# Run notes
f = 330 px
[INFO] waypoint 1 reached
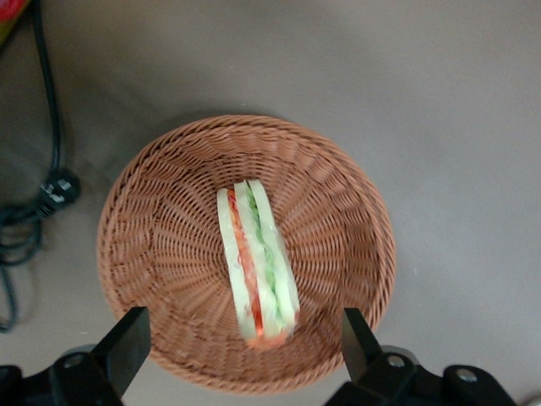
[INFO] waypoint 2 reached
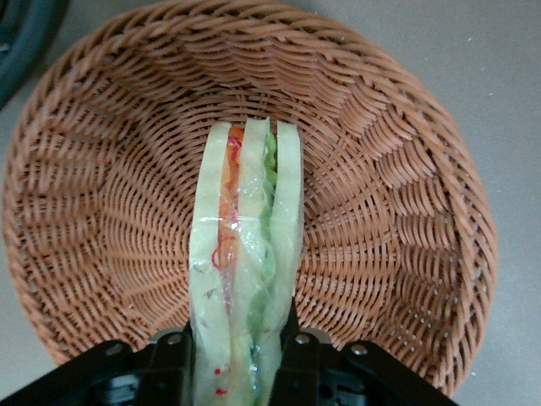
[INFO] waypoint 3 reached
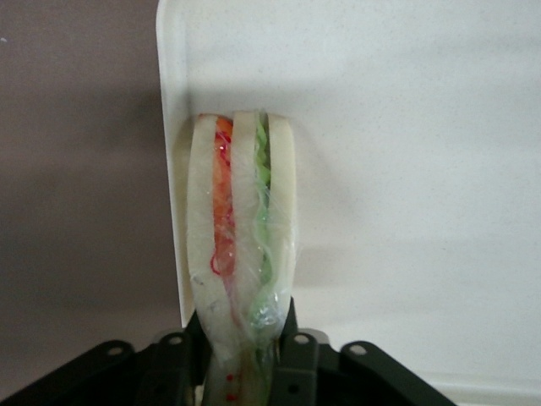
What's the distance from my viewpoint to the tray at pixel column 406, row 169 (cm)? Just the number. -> 18.3
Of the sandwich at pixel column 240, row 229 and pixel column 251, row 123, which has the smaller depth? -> sandwich at pixel column 240, row 229
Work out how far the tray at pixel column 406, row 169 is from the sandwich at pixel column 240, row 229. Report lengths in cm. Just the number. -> 10.5
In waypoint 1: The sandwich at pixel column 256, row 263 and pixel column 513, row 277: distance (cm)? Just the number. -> 30.5
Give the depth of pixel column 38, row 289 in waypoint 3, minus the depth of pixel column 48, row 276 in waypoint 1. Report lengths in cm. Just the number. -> -15.9
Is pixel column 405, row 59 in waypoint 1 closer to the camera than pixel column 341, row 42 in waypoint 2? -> no
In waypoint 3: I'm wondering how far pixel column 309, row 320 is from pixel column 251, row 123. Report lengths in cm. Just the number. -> 13.9
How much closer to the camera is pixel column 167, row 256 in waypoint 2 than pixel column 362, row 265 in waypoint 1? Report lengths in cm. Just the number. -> 10.0
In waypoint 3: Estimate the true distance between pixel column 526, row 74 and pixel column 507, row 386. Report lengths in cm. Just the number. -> 21.8
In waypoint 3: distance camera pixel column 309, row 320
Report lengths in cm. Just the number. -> 22.6
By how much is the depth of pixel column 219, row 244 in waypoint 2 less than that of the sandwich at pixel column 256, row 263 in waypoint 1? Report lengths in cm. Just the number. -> 14.1
